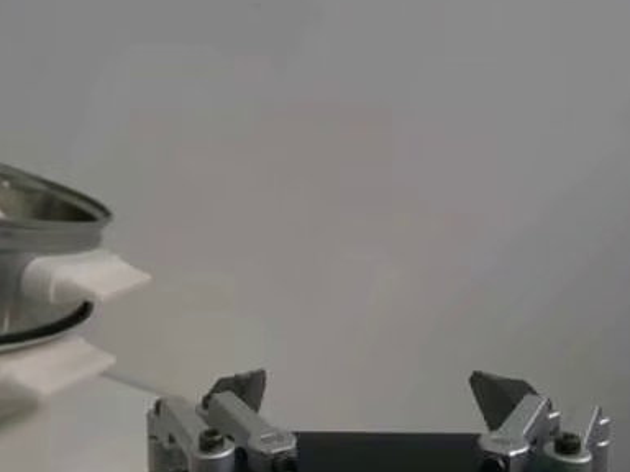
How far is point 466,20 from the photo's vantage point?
1.875ft

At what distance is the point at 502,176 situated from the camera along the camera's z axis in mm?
574

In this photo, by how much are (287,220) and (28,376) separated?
347 mm

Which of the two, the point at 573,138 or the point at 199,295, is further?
the point at 199,295

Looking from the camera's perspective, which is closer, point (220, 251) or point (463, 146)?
point (463, 146)

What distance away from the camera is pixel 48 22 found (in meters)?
0.64

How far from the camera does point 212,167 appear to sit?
0.62 m

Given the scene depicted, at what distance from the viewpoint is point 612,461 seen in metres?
0.57

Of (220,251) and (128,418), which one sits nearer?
(128,418)

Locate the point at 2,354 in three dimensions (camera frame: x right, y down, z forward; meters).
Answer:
(-0.174, 0.067, 0.307)

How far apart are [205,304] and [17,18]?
0.40m

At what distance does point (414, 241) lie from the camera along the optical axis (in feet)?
1.94

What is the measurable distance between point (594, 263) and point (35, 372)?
0.53 meters

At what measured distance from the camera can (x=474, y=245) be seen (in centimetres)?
58.2

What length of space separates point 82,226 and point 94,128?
34.2cm

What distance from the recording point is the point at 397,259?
0.60m

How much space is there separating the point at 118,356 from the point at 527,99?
0.55m

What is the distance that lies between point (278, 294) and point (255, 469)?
47.2 cm

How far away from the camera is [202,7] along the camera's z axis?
2.023 ft

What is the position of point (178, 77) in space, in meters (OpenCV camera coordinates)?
(-0.154, -0.179, 0.624)

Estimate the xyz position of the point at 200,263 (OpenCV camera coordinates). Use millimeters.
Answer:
(-131, 32, 629)
